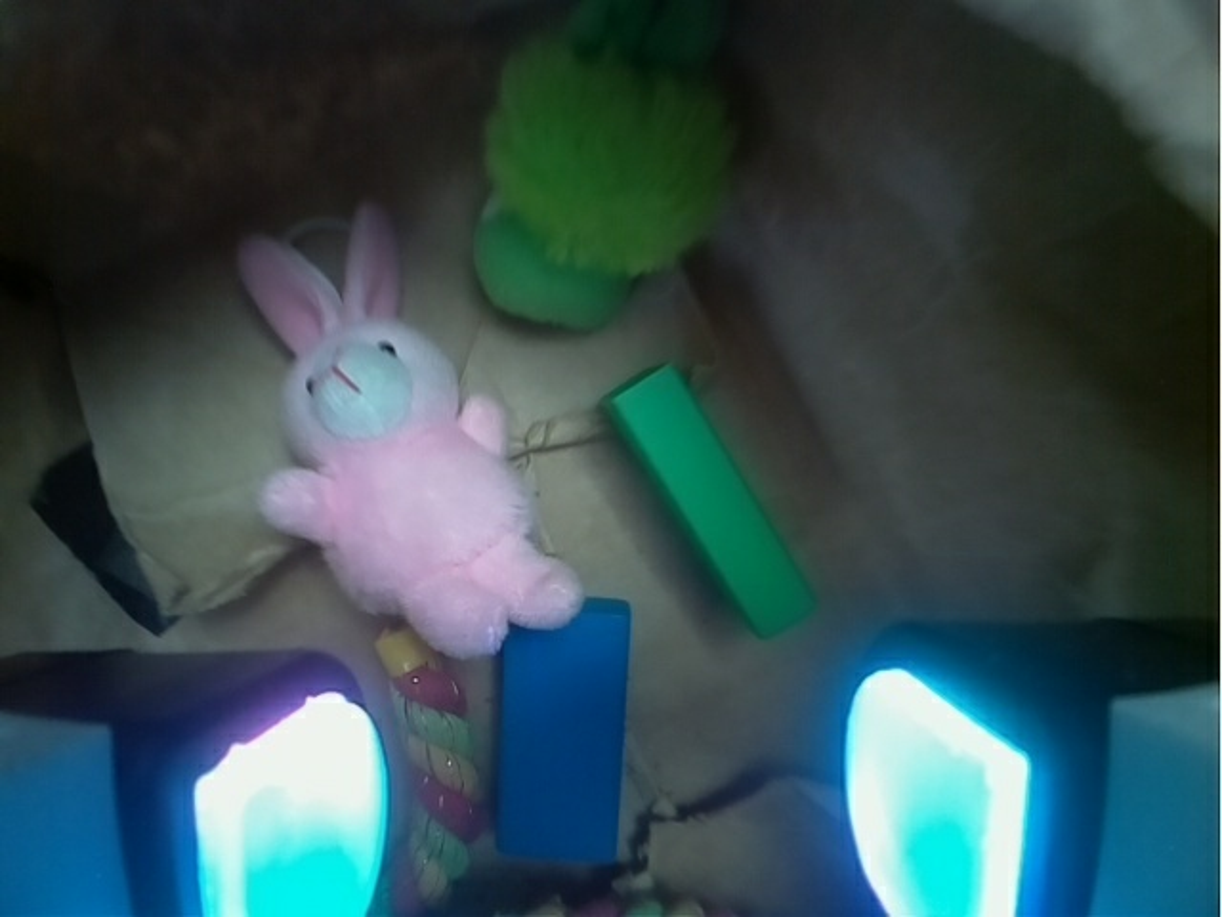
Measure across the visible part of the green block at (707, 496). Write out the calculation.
Real size ≈ 6.4 cm
Edges: (638, 381), (785, 626)
Size in the image = √((785 − 638)² + (626 − 381)²) = 286 px
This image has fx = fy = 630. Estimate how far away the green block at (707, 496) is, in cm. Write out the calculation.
Distance from the camera = focal length × real size ÷ size in the image = 630 × 6.4 ÷ 286 = 14.1 cm
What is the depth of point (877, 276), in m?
0.132
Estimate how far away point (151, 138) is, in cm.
14.7
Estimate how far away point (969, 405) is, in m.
0.128
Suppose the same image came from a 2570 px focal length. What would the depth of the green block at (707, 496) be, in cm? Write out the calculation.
Distance from the camera = focal length × real size ÷ size in the image = 2570 × 6.4 ÷ 286 = 57.5 cm
